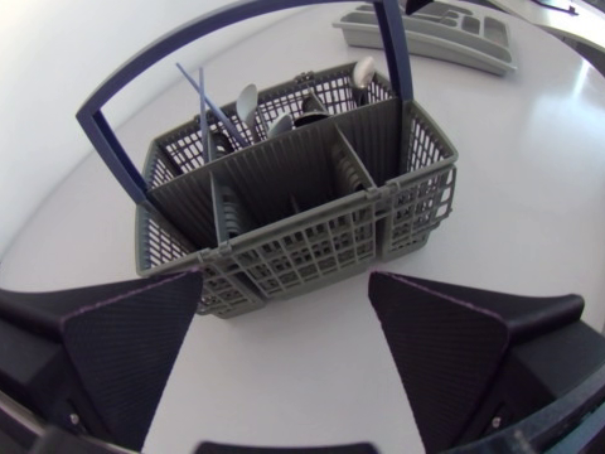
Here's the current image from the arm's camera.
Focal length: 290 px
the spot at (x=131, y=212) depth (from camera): 37 centimetres
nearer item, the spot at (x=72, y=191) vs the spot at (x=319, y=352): the spot at (x=319, y=352)
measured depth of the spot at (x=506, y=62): 34 centimetres
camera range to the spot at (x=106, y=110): 50 centimetres
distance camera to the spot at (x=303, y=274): 21 centimetres
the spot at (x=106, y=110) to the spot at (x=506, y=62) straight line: 82 centimetres
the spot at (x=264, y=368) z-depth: 23 centimetres
